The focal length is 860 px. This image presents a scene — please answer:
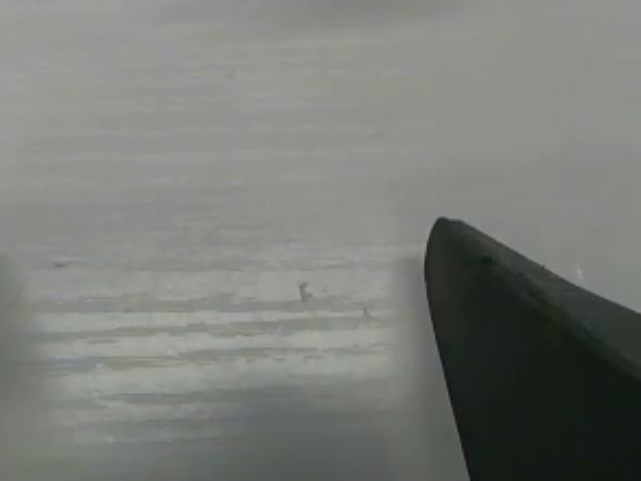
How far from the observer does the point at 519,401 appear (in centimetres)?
11.5

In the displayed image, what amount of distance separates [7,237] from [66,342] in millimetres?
24

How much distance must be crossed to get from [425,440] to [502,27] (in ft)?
0.279

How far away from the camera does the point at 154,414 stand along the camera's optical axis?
0.161 meters

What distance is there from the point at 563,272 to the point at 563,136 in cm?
2.7

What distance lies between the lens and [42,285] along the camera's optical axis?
0.535 feet

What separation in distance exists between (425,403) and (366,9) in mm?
81

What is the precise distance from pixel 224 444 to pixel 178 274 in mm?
33

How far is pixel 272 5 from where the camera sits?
7.05 inches

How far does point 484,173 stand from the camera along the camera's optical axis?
175 millimetres

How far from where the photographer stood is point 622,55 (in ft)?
0.600

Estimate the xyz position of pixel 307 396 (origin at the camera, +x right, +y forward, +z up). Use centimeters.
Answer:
(-0.3, 16.4, -2.9)

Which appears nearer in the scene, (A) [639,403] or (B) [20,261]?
(A) [639,403]

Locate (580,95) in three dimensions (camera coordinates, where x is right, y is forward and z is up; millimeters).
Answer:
(52, 180, 30)

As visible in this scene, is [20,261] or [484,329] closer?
[484,329]

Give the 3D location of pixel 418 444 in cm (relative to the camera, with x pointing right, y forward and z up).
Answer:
(1.7, 16.4, -3.7)

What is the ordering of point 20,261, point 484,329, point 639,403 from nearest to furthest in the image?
point 639,403
point 484,329
point 20,261

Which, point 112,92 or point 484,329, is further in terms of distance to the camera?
point 112,92

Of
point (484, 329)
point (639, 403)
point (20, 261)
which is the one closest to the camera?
point (639, 403)

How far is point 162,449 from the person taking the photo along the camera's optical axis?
16.0 centimetres

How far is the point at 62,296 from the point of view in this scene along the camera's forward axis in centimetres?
16.3

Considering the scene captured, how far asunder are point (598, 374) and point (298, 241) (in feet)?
0.277

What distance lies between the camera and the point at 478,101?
17.8 centimetres
